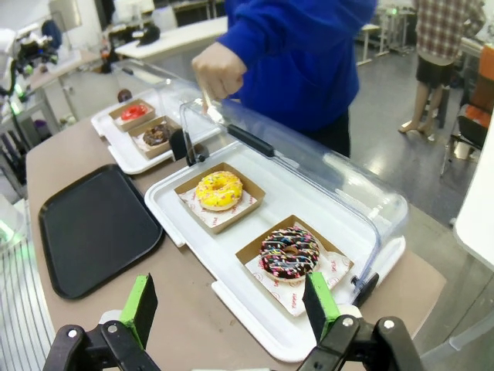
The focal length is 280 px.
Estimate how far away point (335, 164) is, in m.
0.340
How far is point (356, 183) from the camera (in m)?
0.320
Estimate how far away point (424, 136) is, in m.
2.096
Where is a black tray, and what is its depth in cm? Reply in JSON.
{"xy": [98, 227], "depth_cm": 54.2}
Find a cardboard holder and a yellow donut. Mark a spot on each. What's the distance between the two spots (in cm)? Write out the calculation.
Cardboard holder: pixel (251, 187), depth ≈ 55.3 cm
Yellow donut: pixel (218, 192), depth ≈ 53.1 cm
Gap in the image plane ≈ 6.3 cm
Depth gap = 55.3 - 53.1 = 2.2 cm
Straight-line distance = sqrt(gap in the image plane^2 + depth gap^2) = sqrt(6.3^2 + 2.2^2) = 6.7 cm
